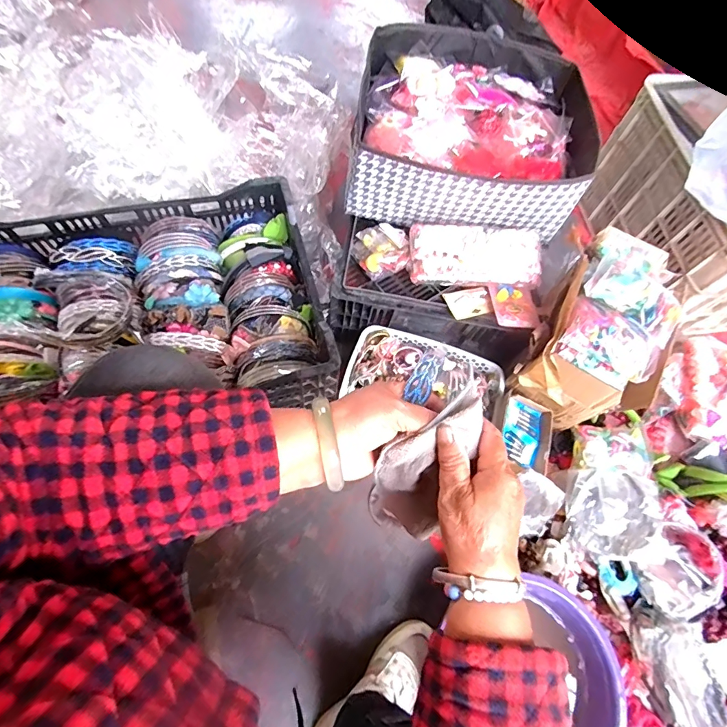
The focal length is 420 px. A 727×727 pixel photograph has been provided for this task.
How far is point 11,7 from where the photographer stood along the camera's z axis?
1129mm

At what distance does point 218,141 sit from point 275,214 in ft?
1.075

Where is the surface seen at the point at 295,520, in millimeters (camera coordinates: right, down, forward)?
(-126, 289, 765)

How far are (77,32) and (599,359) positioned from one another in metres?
1.632

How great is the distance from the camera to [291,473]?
1.029 ft

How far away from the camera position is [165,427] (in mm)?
286

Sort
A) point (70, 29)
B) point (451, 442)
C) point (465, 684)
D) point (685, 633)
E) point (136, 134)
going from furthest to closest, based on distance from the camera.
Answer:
point (70, 29) → point (136, 134) → point (685, 633) → point (451, 442) → point (465, 684)

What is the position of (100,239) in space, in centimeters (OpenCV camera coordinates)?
(-46.9, -22.2, 74.3)

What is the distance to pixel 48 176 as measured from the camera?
84.2 centimetres

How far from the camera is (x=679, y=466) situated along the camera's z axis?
2.753 ft

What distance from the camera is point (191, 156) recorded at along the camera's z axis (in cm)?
89.8

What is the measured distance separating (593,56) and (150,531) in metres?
1.881

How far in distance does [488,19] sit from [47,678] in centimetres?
159.5

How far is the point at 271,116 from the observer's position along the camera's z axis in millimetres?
1154

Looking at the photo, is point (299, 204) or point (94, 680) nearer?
point (94, 680)

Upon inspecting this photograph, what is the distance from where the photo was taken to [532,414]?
782mm

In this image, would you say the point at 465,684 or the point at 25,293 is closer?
the point at 465,684

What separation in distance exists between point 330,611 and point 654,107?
1.206m

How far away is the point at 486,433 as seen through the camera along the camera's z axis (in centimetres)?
33.0

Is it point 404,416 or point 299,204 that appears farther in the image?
point 299,204

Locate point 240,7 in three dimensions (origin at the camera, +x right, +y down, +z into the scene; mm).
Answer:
(-408, -1180, 1378)

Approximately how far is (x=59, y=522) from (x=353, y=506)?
0.569 metres

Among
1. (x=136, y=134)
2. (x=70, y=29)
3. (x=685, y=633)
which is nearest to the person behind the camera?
(x=685, y=633)
